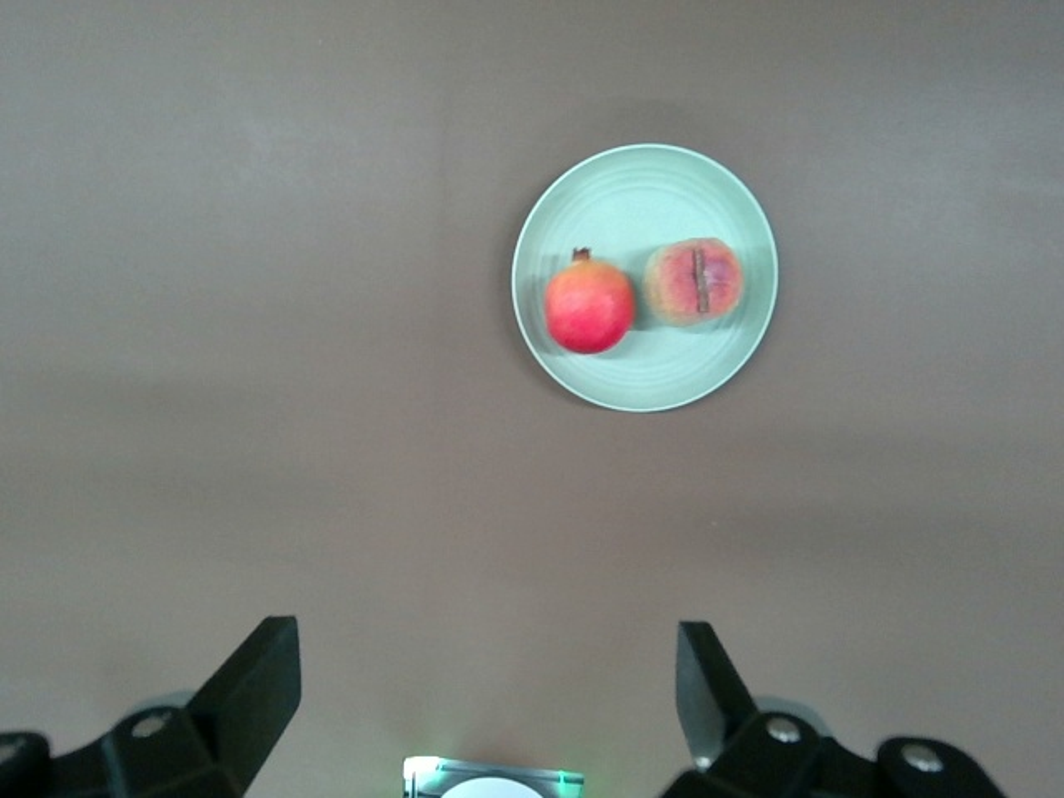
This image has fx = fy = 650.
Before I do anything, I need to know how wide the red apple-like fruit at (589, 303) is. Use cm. roughly 7.2 cm
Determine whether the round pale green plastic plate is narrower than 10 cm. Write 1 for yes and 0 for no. 0
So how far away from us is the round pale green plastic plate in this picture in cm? 55.0 cm from the camera.
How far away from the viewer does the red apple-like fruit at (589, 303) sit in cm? Estimated at 49.6 cm.
